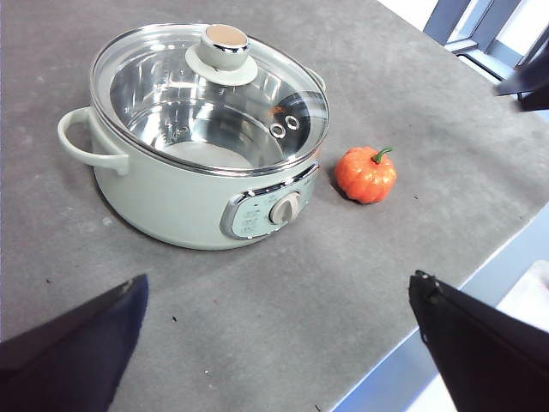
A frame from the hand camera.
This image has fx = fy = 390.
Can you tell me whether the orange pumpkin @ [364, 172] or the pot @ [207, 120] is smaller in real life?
The orange pumpkin
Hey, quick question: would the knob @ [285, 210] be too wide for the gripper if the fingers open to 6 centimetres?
No
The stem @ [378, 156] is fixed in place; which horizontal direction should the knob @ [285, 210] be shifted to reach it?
Right
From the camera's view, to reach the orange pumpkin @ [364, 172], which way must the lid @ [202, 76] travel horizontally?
Right
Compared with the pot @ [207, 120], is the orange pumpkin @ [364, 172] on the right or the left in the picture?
Right
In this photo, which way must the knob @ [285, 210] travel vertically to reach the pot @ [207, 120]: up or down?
Up
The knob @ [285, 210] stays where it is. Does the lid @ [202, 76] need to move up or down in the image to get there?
Down
